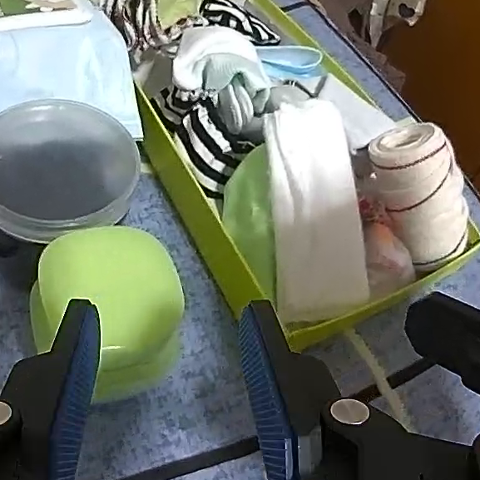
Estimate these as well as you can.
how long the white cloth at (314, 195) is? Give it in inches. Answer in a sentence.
The maximum extent of the white cloth at (314, 195) is roughly 4.1 inches.
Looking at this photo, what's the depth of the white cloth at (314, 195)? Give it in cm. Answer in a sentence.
The white cloth at (314, 195) is at a depth of 23.2 centimetres.
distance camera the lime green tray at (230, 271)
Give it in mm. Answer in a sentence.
The z-distance from the camera to the lime green tray at (230, 271) is 226 millimetres.
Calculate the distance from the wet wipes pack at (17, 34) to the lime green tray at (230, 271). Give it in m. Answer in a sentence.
The real-world distance between the wet wipes pack at (17, 34) and the lime green tray at (230, 271) is approximately 0.151 metres.
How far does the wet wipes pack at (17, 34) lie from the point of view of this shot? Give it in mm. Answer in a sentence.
Seen from the camera, the wet wipes pack at (17, 34) lies at a depth of 234 millimetres.
